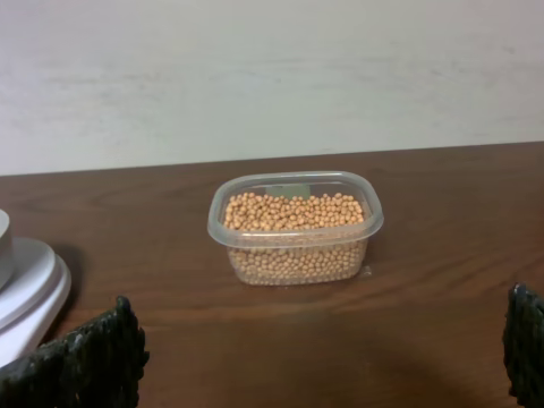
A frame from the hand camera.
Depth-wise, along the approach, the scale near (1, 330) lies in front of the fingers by 14.2 cm.
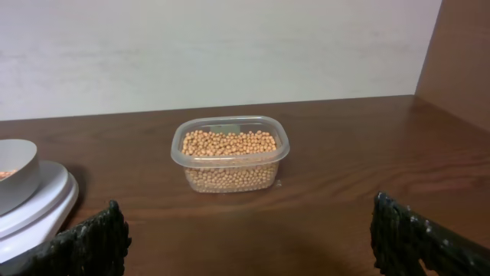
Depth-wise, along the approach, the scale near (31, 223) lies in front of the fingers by 14.3 cm.
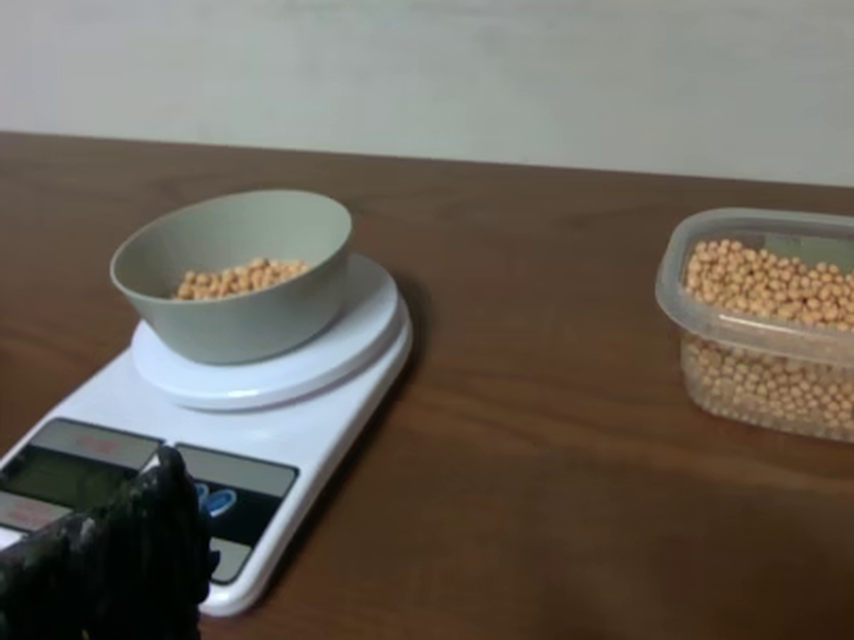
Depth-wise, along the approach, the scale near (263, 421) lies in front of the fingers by 19.5 cm.
